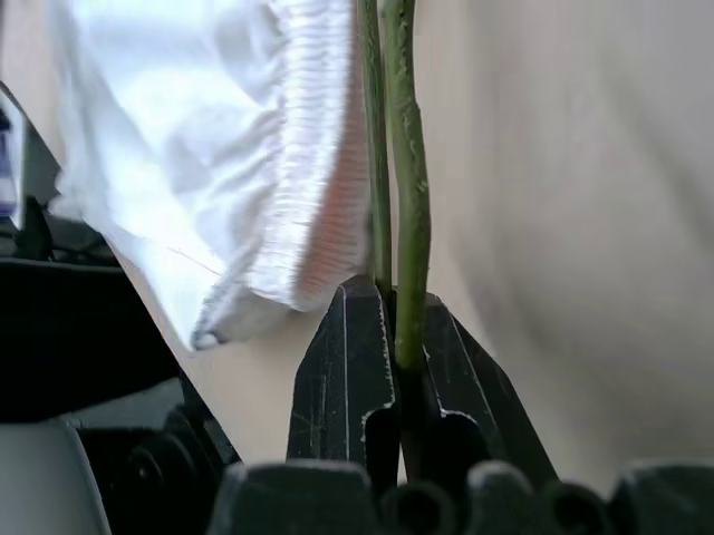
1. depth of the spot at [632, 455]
I'd estimate 10.1 centimetres.
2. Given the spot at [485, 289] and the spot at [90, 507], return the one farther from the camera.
The spot at [90, 507] is the farther one.
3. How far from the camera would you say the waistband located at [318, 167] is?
Its depth is about 13.0 centimetres.
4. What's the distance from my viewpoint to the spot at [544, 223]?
It's about 11.1 centimetres away.
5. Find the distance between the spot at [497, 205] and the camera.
About 11.9 centimetres from the camera.
